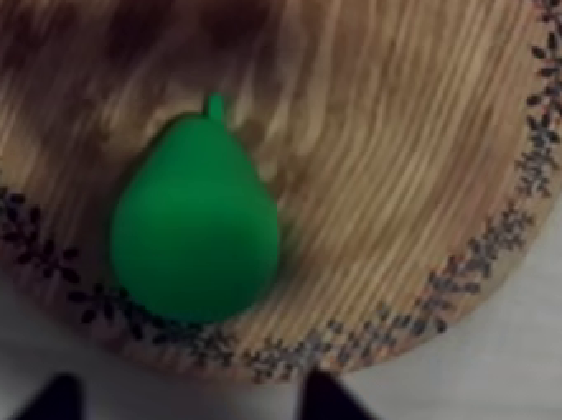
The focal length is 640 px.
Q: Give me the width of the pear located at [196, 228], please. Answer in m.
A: 0.06 metres
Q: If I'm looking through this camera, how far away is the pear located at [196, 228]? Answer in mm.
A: 222 millimetres
